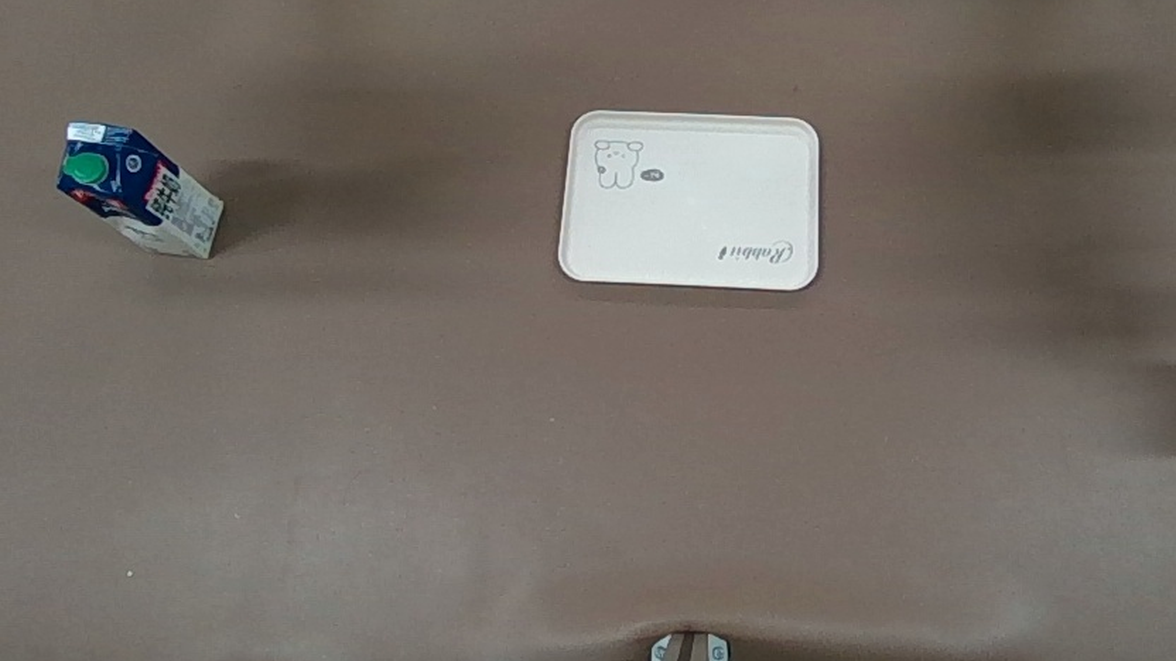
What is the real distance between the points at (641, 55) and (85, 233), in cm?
71.1
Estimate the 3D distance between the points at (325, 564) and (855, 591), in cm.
56.2
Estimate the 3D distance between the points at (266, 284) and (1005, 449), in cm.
87.0
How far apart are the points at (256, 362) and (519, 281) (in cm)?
31.4
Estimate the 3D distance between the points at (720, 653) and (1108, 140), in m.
0.750
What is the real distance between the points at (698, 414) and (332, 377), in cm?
42.0
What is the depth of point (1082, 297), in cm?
108.1
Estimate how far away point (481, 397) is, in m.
1.054
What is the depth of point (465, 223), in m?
1.132
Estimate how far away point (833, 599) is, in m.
0.966
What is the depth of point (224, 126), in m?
1.182
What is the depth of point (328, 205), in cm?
114.1
